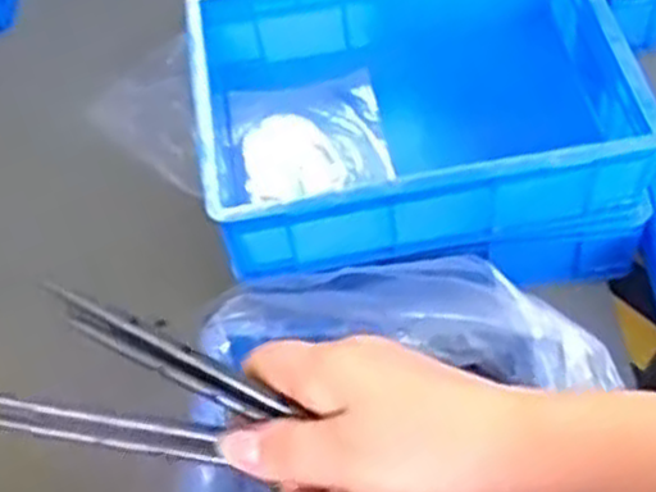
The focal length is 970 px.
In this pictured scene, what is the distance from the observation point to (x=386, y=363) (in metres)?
0.377

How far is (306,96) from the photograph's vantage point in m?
1.043

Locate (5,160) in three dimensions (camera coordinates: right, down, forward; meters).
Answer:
(-0.391, -0.105, 1.215)

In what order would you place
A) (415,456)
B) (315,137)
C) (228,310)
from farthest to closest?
1. (315,137)
2. (228,310)
3. (415,456)

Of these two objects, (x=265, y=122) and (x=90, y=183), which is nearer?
(x=265, y=122)

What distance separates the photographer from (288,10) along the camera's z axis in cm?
103.9

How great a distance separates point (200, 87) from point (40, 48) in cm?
42.1

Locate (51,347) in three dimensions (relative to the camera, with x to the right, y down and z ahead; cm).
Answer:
(-33.1, 12.2, 120.5)

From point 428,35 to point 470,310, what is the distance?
383 mm

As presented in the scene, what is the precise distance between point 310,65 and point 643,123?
38.0 centimetres

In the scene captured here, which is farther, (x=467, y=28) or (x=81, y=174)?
(x=81, y=174)

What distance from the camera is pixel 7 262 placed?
47.40 inches

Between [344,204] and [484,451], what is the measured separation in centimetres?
47.4

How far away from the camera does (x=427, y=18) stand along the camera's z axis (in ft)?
3.473

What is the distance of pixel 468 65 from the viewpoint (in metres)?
1.081

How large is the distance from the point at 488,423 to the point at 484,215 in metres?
0.523

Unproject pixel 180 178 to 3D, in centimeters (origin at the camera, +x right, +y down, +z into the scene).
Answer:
(-15.1, -7.0, 101.5)

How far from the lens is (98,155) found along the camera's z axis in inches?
50.10

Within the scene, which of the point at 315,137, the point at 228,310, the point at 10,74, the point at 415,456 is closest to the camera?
the point at 415,456

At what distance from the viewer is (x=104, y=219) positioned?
1.288 meters

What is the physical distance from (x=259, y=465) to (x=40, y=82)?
94.9cm

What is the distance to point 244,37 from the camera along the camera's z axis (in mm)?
1047

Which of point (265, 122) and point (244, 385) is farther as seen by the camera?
point (265, 122)
